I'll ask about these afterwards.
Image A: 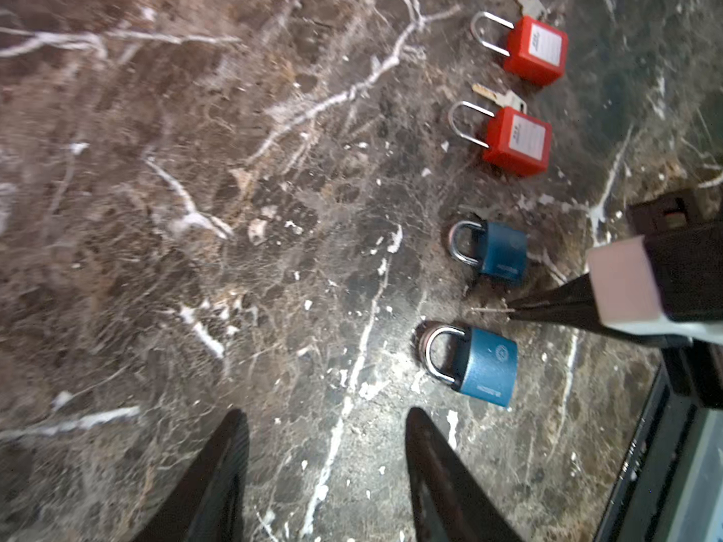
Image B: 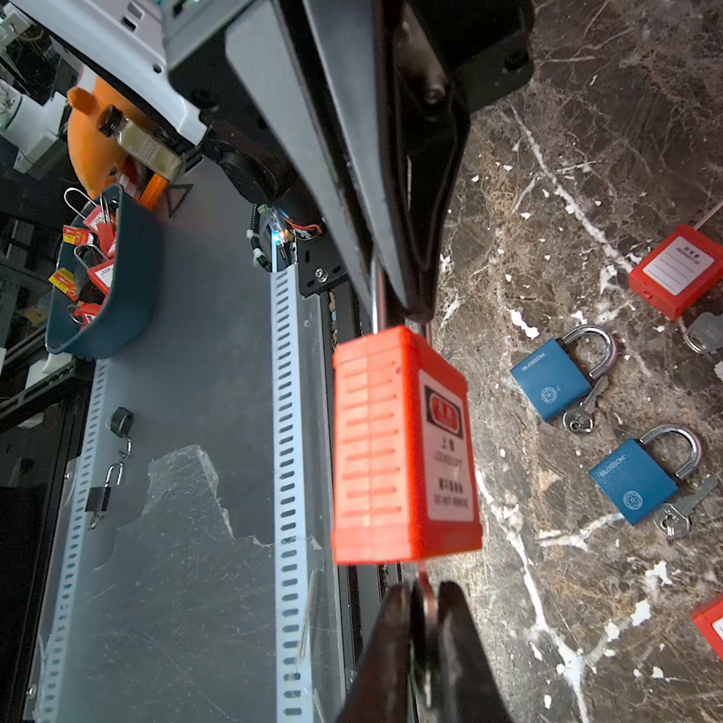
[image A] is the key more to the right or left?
right

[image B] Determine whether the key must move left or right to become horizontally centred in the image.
left

